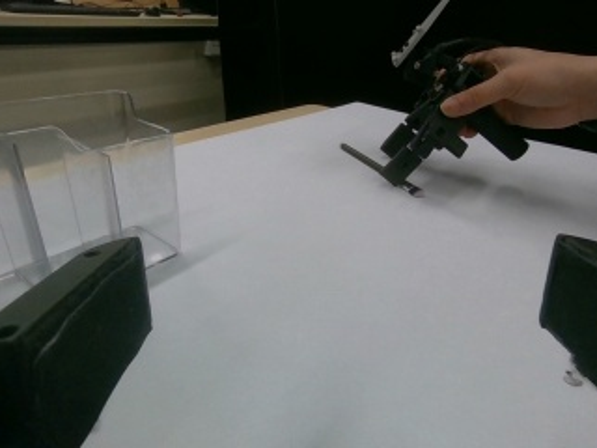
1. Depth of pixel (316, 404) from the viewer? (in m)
0.187 metres
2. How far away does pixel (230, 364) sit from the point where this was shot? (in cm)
20.3 centimetres
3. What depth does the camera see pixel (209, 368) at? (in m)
0.200 metres
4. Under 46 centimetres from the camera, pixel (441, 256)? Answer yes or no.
Yes
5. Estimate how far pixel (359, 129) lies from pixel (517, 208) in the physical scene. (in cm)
26.4 centimetres
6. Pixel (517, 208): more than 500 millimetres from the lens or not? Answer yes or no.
No
